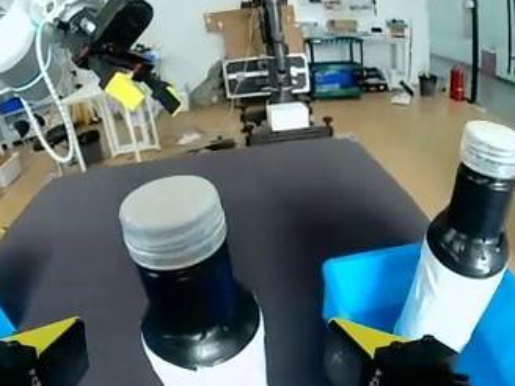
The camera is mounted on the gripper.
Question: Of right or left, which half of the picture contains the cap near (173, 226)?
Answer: left

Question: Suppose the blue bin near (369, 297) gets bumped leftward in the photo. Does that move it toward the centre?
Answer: yes

